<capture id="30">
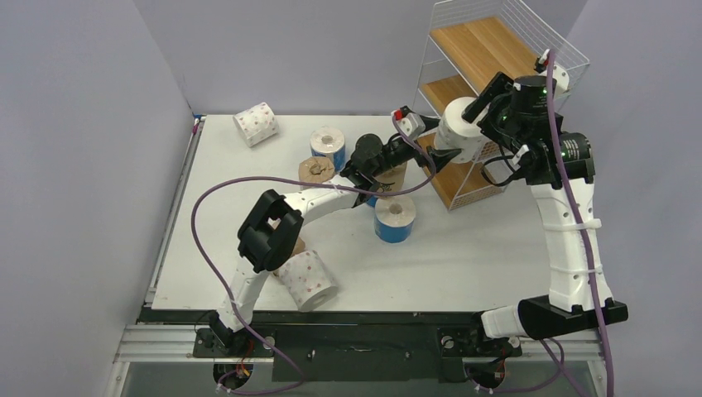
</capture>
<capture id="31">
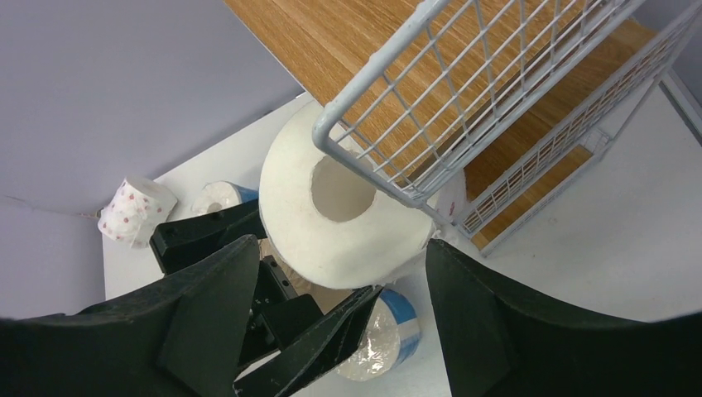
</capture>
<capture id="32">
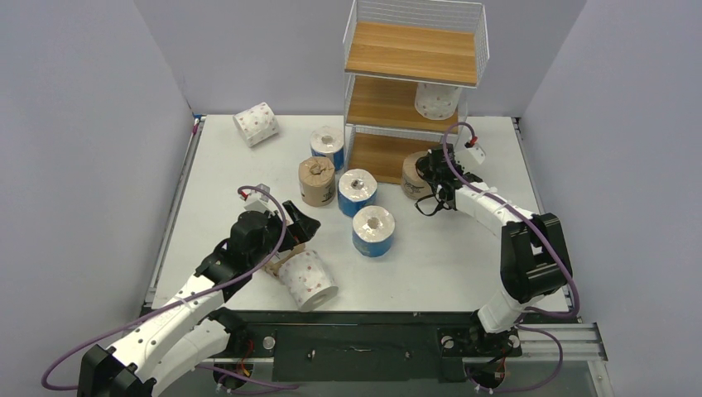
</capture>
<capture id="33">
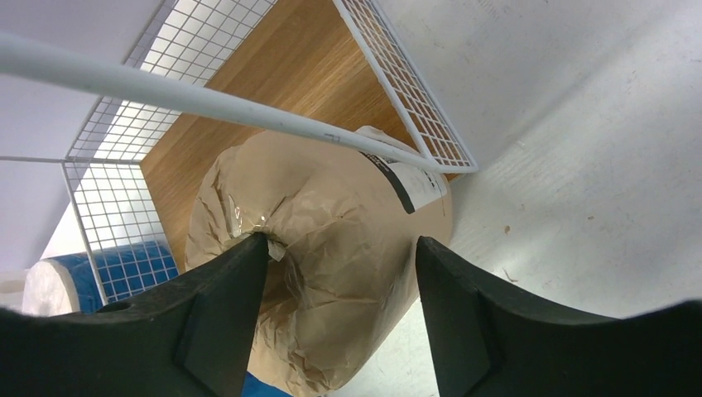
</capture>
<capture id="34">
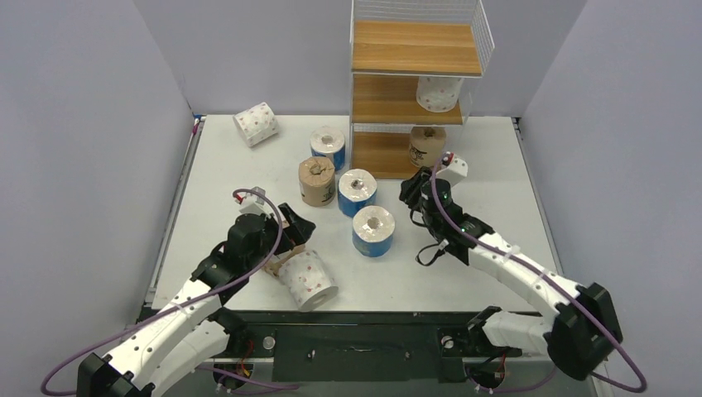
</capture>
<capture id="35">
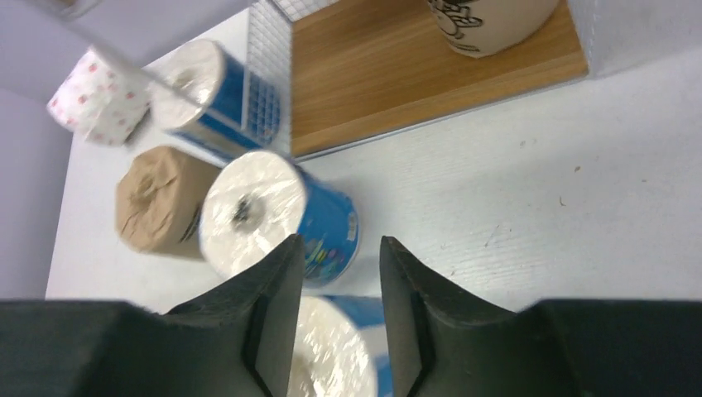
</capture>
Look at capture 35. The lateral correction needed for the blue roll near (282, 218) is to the left.
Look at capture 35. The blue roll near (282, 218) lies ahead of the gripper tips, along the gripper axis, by 8.0 cm.
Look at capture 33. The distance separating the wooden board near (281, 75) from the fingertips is 18.0 cm.
